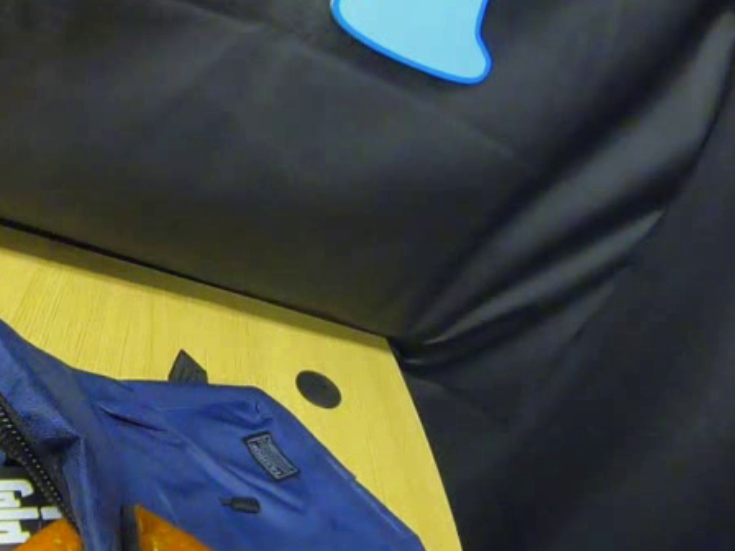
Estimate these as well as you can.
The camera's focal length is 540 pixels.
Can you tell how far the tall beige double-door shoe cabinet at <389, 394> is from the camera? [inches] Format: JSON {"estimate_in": null}
Please tell me the depth of point <506, 95> as seen from the camera. [inches] Format: JSON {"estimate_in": 19.5}
Where in the image do you see a blue schoolbag, and how far from the camera (in inches)? Format: JSON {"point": [246, 479], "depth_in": 14.2}
